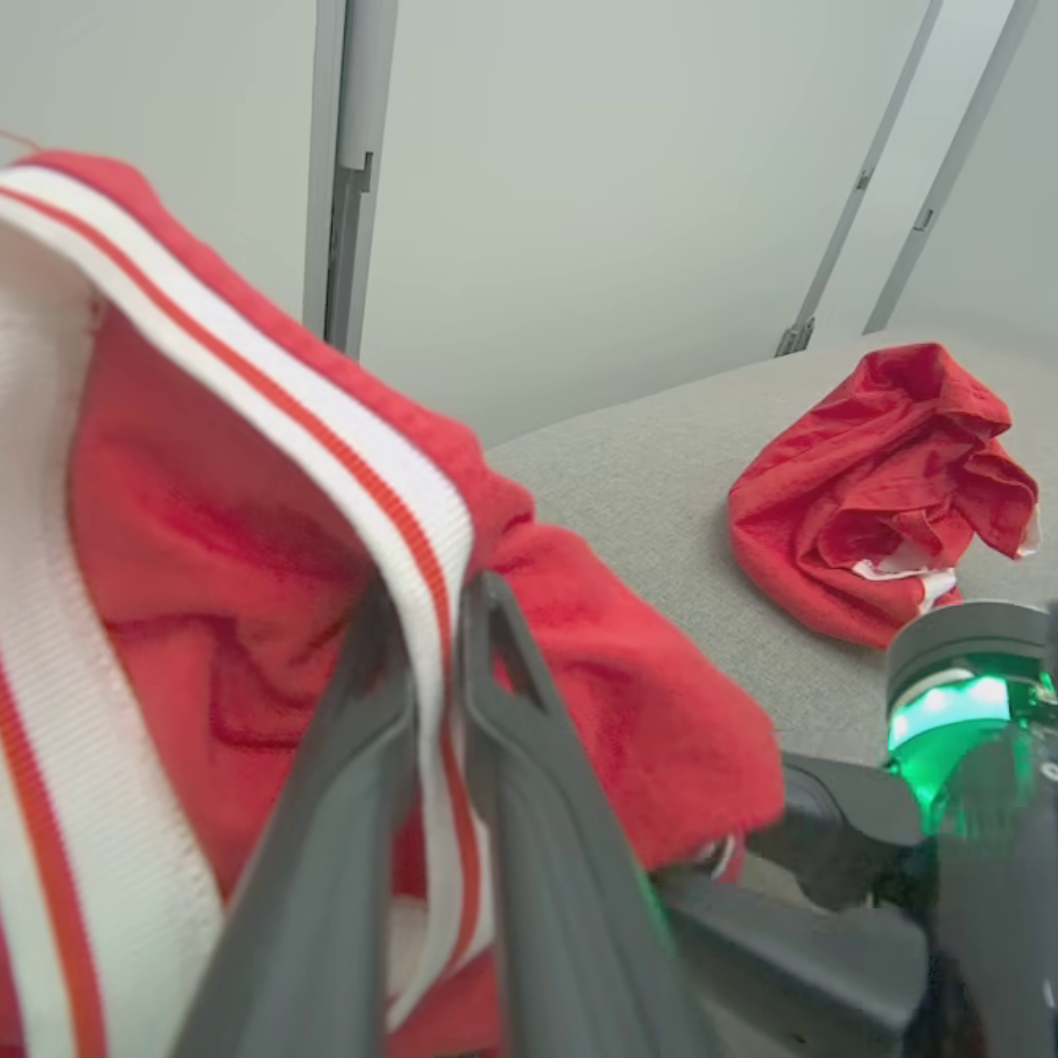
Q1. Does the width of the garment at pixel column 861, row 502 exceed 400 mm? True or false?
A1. false

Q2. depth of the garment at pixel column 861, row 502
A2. approximately 438 mm

